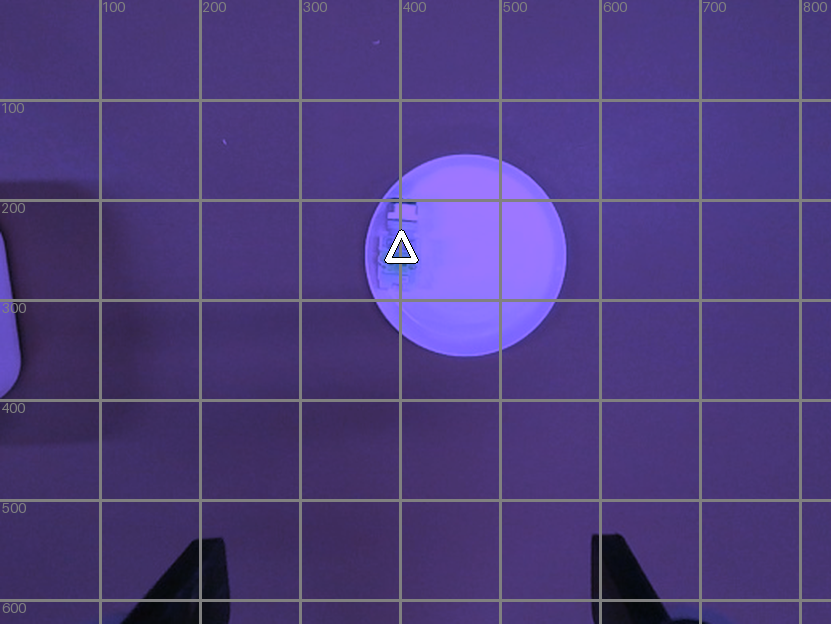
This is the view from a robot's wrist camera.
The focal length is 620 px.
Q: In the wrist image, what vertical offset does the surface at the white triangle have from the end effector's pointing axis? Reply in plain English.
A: 82 mm up.
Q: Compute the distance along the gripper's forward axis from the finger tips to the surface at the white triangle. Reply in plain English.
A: Approx. 406 mm.
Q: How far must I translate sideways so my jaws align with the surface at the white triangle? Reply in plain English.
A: Something like 30 mm left.
